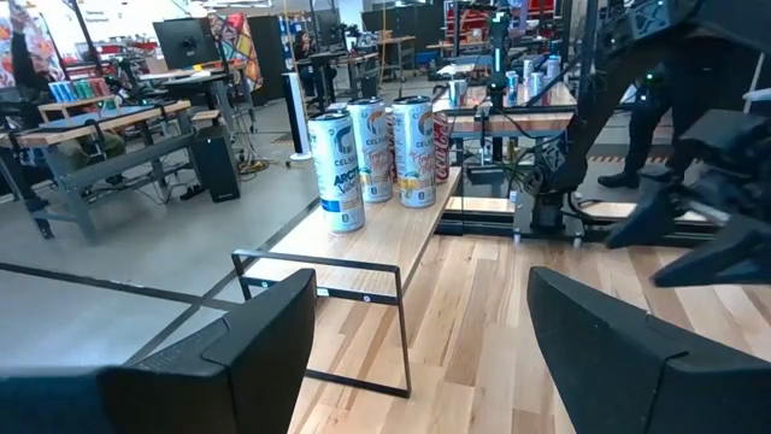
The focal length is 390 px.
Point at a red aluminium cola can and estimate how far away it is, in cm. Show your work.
Location: (440, 118)
Edges: (440, 113), (443, 181)
Apparent size = √((443 - 440)² + (181 - 113)²) = 68 px
True size ≈ 11.5 cm
Depth = focal length · true size / apparent size = 390 · 11.5 / 68 = 66.0 cm
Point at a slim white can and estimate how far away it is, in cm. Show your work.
Location: (368, 107)
Edges: (364, 99), (382, 200)
Apparent size = √((382 - 364)² + (200 - 99)²) = 103 px
True size ≈ 15.4 cm
Depth = focal length · true size / apparent size = 390 · 15.4 / 103 = 58.3 cm
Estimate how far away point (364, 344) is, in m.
0.547
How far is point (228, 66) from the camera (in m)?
4.167
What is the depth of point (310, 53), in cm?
453.6
